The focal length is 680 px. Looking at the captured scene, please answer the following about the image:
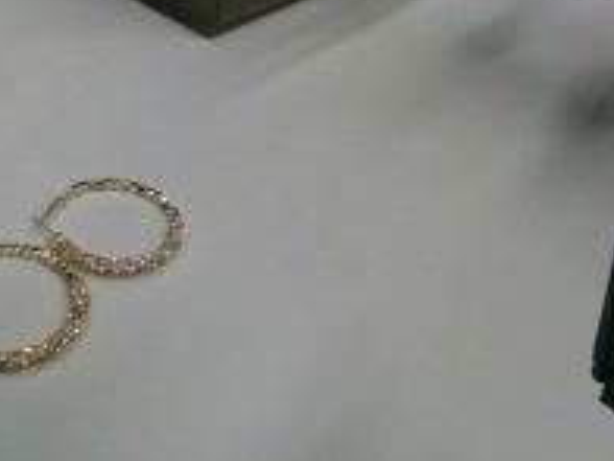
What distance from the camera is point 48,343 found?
0.572ft

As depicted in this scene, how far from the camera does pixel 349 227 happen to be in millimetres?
246

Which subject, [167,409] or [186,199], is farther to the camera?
[186,199]

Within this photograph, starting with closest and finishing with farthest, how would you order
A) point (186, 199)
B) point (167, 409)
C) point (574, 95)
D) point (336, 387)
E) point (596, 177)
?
1. point (167, 409)
2. point (336, 387)
3. point (186, 199)
4. point (596, 177)
5. point (574, 95)

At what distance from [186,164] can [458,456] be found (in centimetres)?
13.1

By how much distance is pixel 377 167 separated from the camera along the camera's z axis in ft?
0.91

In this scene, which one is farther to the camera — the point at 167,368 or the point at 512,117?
the point at 512,117

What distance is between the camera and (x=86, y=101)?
0.841 ft

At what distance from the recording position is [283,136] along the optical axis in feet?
0.91

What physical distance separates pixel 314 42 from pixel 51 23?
129 mm

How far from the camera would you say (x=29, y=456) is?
15.3cm

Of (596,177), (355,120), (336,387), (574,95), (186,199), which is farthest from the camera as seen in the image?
(574,95)

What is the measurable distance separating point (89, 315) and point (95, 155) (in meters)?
0.07

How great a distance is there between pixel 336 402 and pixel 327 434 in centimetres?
1.0

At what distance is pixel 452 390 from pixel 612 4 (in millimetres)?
392

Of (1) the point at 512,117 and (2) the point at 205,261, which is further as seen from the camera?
(1) the point at 512,117

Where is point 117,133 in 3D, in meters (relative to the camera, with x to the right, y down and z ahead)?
(-0.072, -0.037, 0.248)

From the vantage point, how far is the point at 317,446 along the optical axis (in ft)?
0.59

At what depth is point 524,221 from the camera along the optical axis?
0.28m

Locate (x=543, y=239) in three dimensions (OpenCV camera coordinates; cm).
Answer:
(8.7, 0.3, 27.3)

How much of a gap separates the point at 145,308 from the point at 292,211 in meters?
0.07

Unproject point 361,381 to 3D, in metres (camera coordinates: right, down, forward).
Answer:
(0.014, 0.042, 0.199)

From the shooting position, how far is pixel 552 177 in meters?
0.31
